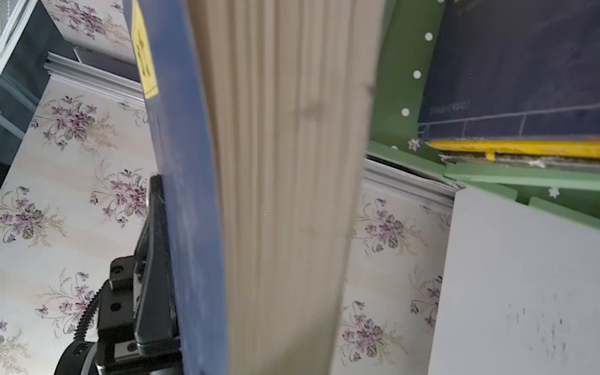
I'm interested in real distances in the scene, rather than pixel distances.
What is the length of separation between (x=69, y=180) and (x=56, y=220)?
8.4 centimetres

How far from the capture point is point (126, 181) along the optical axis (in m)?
0.801

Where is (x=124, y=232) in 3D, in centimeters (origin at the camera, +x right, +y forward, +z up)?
(-37.7, 78.1, -9.0)

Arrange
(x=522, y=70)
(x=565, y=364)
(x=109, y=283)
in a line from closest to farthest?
(x=522, y=70)
(x=109, y=283)
(x=565, y=364)

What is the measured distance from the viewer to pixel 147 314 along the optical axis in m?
0.223

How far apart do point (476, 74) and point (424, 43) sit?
0.354 feet

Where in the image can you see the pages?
(282,135)

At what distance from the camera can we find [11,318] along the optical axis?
2.289ft

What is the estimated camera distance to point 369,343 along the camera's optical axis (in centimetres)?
84.9

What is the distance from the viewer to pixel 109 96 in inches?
32.39

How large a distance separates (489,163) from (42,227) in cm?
82.0

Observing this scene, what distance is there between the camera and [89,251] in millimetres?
758

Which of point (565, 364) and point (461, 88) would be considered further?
point (565, 364)

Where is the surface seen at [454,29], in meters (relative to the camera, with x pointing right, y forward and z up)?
(0.100, 0.272, 0.099)

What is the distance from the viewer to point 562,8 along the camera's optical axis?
0.173 metres

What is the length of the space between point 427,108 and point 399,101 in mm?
36

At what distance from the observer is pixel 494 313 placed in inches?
25.88

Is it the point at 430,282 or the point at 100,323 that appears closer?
the point at 100,323
